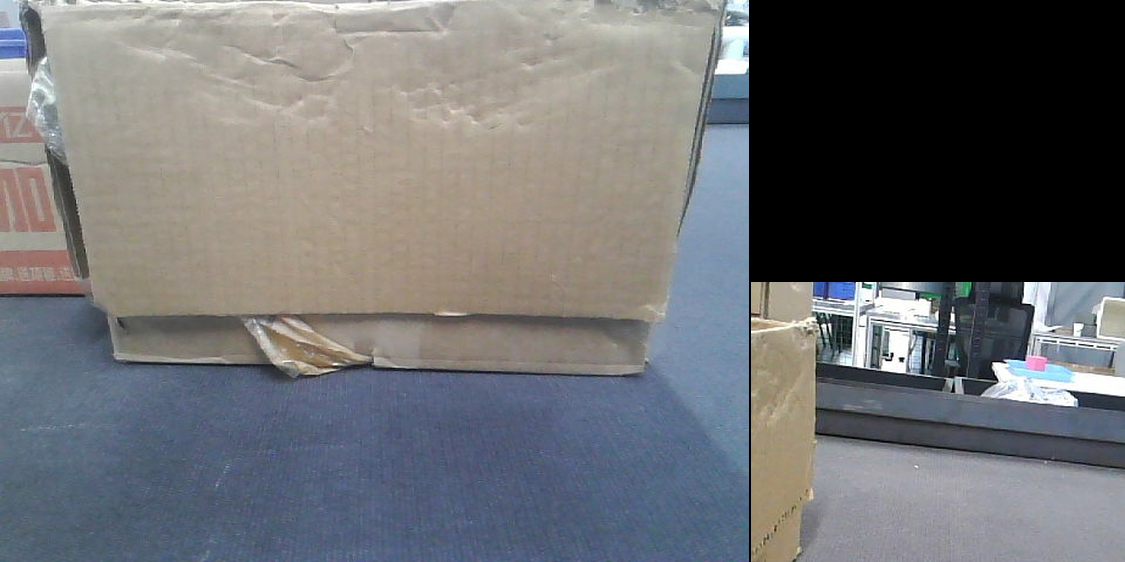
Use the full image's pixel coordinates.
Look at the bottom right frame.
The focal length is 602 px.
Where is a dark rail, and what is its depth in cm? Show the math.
Location: (1064, 432)
Edges: (1071, 460), (1077, 407)
Apparent size = √((1077 - 1071)² + (460 - 407)²) = 53 px
Physical size ≈ 8.0 cm
Distance from the camera = focal length · physical size / apparent size = 602 · 8.0 / 53 = 90.9 cm
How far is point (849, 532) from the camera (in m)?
0.577
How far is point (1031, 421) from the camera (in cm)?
87.9
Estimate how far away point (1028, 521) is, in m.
0.657
